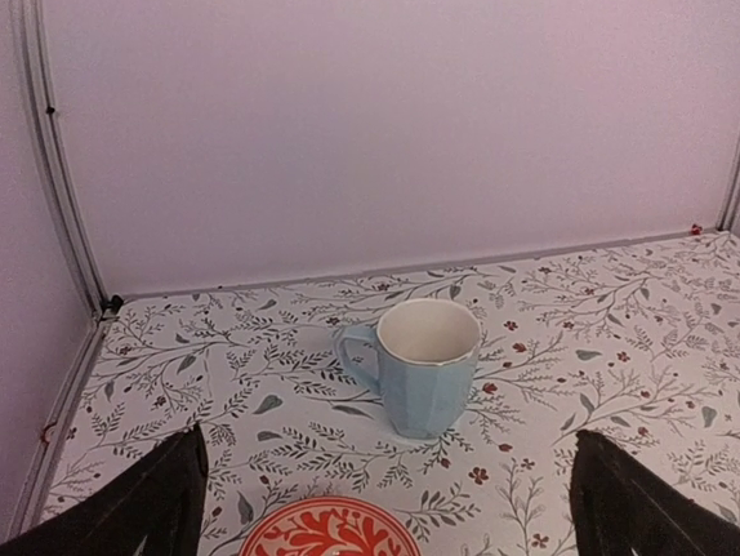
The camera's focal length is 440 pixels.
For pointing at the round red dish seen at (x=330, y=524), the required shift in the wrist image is down.
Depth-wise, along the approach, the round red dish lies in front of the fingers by 3.4 inches.
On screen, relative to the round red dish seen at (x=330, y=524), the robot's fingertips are higher.
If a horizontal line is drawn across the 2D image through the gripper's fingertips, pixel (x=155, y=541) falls below it.
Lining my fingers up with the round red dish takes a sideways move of 1.5 inches left.
